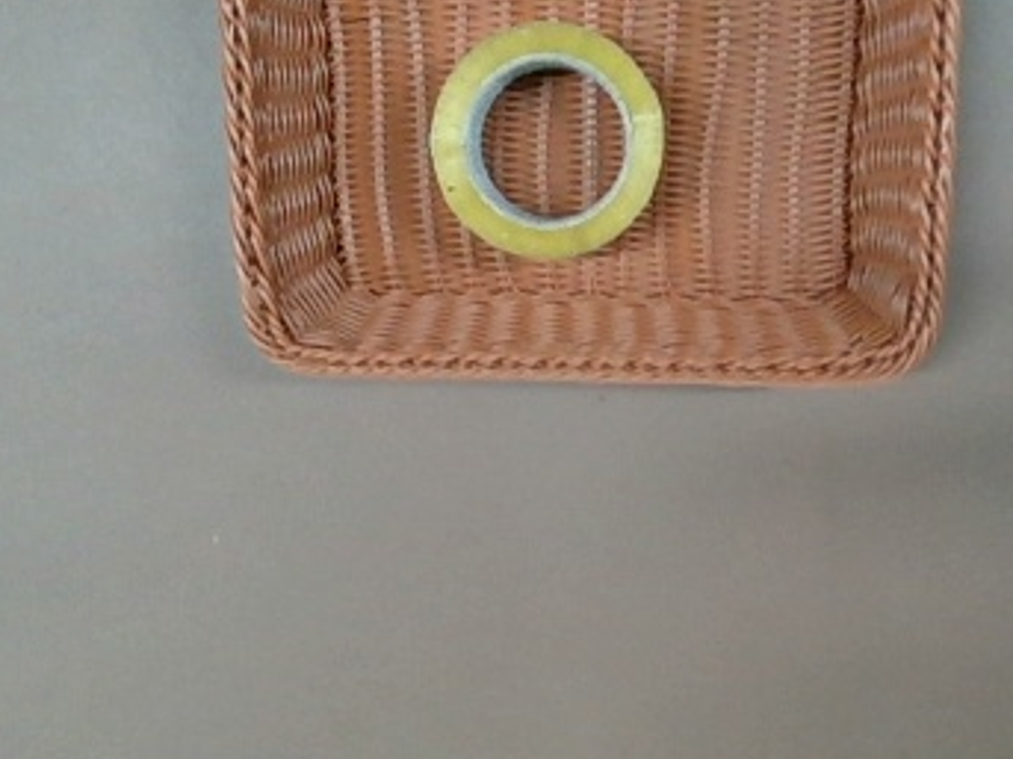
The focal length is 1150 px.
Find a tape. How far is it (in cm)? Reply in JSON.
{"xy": [533, 48], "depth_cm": 55.0}
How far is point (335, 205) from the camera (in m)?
0.61
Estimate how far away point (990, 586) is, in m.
0.64
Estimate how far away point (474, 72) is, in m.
0.55
